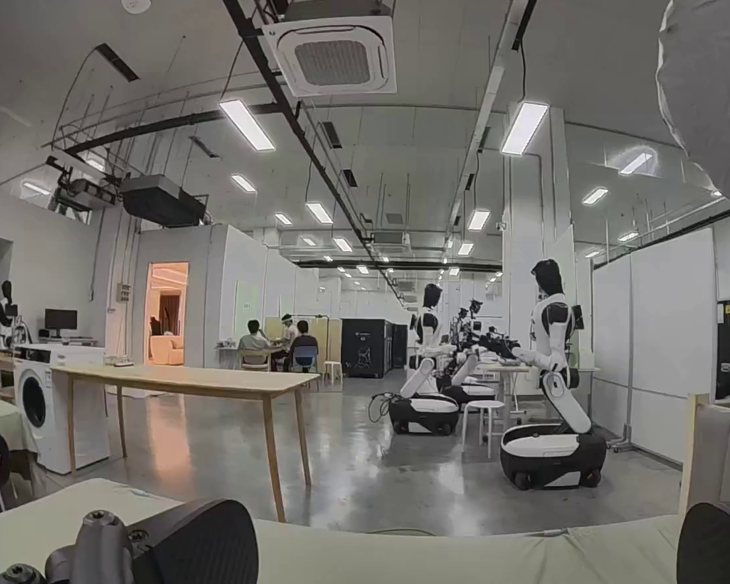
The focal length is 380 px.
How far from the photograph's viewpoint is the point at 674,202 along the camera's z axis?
660.8 centimetres

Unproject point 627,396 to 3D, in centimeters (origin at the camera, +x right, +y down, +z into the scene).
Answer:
(226.0, 90.9, 261.6)

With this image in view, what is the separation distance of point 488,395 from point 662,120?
19.431 ft

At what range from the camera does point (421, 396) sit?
3.765m

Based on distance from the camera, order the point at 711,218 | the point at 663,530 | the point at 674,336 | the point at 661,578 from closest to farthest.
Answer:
the point at 661,578 → the point at 663,530 → the point at 674,336 → the point at 711,218

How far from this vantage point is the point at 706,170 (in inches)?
32.37

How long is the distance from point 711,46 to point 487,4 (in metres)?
4.372

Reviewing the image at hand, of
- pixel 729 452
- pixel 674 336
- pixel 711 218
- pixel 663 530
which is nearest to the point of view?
pixel 729 452

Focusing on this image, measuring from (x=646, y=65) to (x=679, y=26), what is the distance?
509.6cm

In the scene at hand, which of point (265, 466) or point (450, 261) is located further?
point (450, 261)

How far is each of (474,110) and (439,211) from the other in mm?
3217

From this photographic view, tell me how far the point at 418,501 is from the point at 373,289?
262.02 inches

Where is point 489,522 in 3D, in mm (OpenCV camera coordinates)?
(604, 1239, 1670)

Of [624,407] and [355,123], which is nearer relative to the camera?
[624,407]

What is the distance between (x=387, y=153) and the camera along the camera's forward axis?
8.001 metres

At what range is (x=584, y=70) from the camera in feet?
14.623

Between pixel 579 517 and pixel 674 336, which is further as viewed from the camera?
pixel 674 336

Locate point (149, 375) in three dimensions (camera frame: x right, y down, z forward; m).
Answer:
(-1.304, 0.448, 2.014)

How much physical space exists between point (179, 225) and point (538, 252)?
22.575 feet

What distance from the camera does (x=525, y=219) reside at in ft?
18.722

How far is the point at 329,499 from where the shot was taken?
216.0 cm

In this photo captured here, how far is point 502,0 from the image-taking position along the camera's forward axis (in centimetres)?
366.1

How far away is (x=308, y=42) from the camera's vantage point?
269.8cm
